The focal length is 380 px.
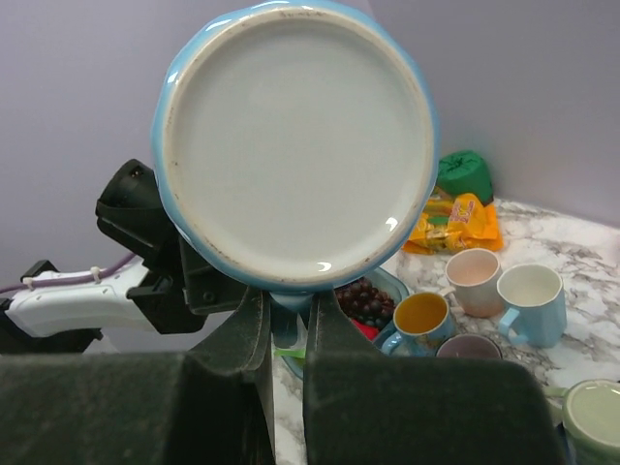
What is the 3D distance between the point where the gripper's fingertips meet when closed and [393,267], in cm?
73.7

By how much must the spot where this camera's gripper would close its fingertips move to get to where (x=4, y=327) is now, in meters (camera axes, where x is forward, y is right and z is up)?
(0.258, -0.328, -0.081)

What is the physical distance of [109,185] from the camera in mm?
283

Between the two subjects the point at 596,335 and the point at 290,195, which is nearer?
the point at 290,195

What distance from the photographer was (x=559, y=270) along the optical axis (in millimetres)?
652

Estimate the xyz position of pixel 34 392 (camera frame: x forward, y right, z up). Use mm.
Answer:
(32, -24, -14)

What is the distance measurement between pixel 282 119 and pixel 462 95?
794 millimetres

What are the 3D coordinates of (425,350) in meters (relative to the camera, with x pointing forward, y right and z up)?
(0.561, 0.168, -0.171)

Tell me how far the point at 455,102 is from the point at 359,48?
806 millimetres

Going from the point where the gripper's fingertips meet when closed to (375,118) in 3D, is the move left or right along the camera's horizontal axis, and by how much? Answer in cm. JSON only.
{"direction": "right", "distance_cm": 2.3}

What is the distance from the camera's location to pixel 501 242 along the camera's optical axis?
29.04 inches

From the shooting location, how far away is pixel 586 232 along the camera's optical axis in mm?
686

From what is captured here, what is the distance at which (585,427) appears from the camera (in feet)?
1.285

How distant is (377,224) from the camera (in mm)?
107

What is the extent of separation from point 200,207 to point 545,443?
8.8cm

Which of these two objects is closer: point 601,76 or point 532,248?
point 601,76

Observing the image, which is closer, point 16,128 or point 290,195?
point 290,195

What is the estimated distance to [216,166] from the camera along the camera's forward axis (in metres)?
0.098

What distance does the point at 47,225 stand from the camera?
69.1 centimetres

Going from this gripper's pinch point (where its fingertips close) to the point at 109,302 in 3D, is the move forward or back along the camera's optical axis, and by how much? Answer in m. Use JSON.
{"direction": "forward", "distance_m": 0.219}

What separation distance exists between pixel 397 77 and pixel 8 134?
758mm

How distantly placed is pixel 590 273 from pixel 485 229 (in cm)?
19.2

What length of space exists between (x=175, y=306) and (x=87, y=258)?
509 millimetres

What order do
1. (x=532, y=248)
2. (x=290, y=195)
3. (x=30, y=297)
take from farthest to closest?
(x=532, y=248) > (x=30, y=297) > (x=290, y=195)

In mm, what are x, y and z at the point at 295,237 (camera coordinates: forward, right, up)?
(104, -5, -1)

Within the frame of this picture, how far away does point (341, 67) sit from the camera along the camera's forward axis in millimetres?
96

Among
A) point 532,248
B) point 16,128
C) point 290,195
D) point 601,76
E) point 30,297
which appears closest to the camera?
point 290,195
